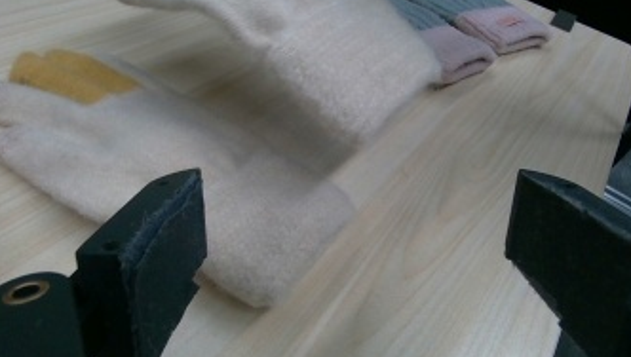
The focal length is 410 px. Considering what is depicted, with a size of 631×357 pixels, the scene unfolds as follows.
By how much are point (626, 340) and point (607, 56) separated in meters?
0.41

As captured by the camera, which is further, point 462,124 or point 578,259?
point 462,124

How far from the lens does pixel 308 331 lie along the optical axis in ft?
0.54

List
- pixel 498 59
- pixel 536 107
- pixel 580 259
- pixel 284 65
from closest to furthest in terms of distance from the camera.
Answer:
1. pixel 580 259
2. pixel 284 65
3. pixel 536 107
4. pixel 498 59

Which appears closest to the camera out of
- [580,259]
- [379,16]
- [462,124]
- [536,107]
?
[580,259]

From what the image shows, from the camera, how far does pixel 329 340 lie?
163mm

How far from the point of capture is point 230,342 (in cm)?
15.7

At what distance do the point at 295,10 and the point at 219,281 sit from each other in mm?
106

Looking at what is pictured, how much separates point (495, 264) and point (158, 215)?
0.567ft

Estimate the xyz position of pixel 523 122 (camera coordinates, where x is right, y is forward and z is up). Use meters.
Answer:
(0.145, 0.284, 0.039)

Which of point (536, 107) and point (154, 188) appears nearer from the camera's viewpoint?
point (154, 188)

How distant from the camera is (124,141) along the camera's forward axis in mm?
195

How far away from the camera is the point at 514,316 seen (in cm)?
18.3

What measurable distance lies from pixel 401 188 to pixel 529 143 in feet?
0.35

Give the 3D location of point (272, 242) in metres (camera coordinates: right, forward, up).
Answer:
(-0.016, 0.156, -0.024)

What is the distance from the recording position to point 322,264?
7.28 inches

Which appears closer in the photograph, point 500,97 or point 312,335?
point 312,335

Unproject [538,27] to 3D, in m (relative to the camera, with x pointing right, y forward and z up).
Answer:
(0.198, 0.358, 0.134)

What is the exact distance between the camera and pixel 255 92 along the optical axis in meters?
0.26

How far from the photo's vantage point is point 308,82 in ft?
0.49

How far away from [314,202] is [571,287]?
11.2cm

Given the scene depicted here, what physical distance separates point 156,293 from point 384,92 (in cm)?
11.4

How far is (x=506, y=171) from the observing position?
0.25m
